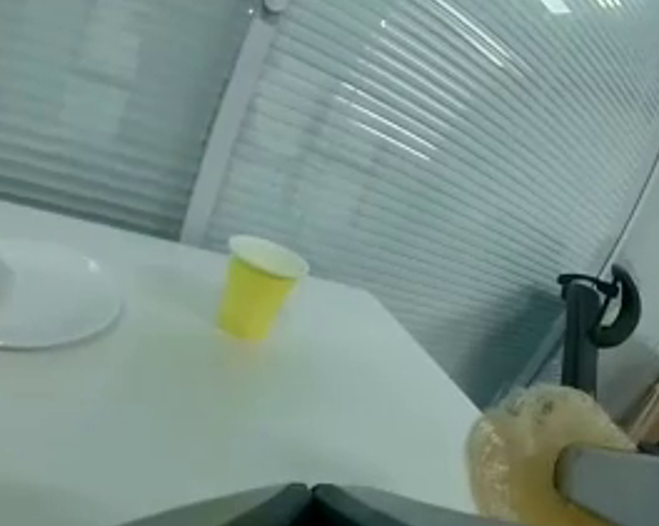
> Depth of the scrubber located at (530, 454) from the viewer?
~15.1 cm
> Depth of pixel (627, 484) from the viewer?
~9.7 cm
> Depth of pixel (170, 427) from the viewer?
~19.3 cm
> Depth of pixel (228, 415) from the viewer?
~22.3 cm
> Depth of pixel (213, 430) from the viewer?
~20.5 cm
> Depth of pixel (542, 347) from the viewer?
~101.4 cm
